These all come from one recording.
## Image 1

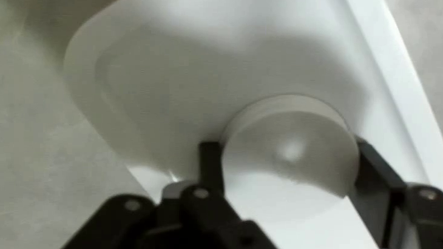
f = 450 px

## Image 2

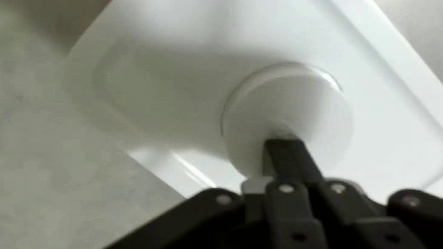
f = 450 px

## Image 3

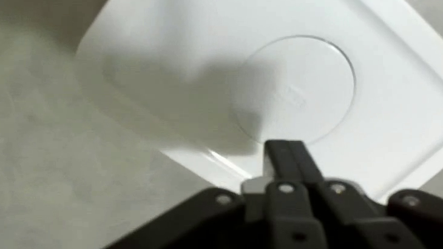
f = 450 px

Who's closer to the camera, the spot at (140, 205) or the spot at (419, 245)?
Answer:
The spot at (419, 245)
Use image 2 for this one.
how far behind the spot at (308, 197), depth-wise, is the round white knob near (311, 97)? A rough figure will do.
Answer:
0.04 m
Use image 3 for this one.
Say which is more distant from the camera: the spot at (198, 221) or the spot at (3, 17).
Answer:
The spot at (3, 17)
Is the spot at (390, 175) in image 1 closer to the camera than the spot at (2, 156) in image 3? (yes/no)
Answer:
Yes
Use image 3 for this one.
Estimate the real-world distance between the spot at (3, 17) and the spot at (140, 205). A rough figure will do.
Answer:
0.20 m
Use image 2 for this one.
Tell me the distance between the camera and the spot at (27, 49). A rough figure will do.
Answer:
0.32 m
